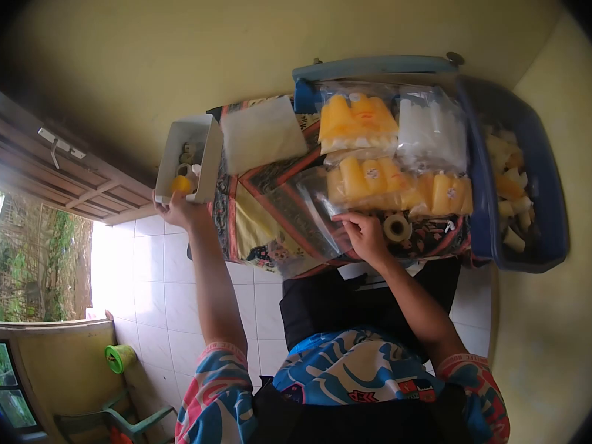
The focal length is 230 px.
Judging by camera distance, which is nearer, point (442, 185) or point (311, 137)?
point (442, 185)

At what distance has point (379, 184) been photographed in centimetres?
44.2

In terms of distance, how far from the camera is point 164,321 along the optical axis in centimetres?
114.9

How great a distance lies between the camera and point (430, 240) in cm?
45.1

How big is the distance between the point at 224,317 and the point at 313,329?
0.841 feet

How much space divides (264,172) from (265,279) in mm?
760

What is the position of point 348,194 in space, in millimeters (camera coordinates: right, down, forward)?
(107, -56, 457)

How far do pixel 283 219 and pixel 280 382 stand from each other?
0.334 metres

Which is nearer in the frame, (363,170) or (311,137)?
(363,170)

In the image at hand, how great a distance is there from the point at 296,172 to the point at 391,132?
0.780 feet

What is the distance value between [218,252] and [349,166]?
12.47 inches

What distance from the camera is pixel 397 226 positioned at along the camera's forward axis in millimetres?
436

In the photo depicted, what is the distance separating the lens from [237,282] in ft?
3.706

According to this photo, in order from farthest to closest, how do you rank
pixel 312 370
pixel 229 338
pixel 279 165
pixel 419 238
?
pixel 279 165
pixel 419 238
pixel 229 338
pixel 312 370

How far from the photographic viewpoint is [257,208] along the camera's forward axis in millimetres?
509

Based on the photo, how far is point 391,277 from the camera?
15.72 inches

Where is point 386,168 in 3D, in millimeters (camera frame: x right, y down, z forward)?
(190, -111, 441)

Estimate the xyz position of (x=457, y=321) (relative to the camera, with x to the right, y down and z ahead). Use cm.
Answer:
(90.2, 55.3, 94.4)

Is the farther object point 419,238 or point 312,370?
point 419,238

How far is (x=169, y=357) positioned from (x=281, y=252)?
1.272 metres

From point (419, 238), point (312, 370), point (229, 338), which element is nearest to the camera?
point (312, 370)

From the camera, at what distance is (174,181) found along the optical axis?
0.429m

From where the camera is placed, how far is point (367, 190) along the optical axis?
0.449 m
